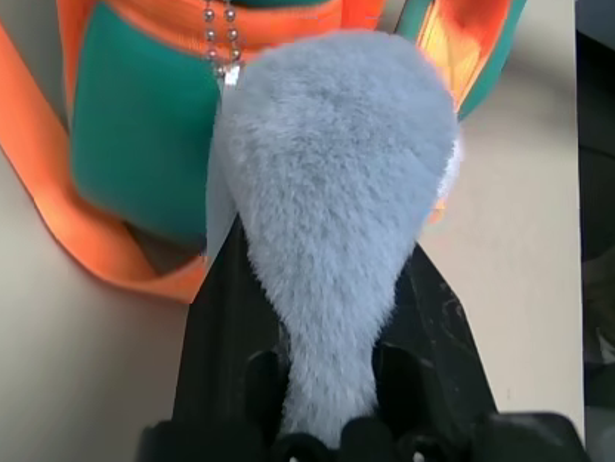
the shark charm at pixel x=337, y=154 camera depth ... 95 mm
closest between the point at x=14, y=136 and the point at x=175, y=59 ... the point at x=175, y=59
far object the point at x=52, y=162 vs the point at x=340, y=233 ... the point at x=52, y=162
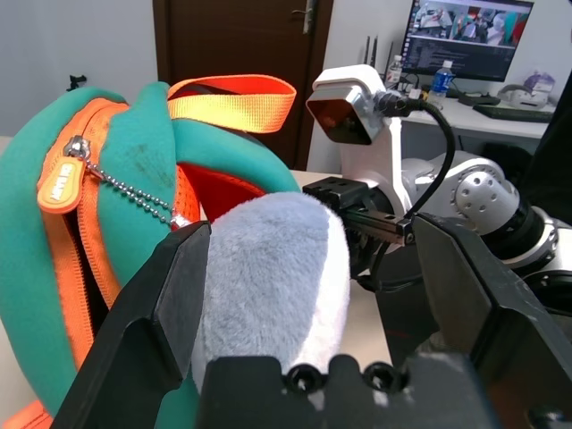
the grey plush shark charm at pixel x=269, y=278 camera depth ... 116 mm
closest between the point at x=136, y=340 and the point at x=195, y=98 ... the point at x=136, y=340
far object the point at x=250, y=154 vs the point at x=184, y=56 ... the point at x=184, y=56
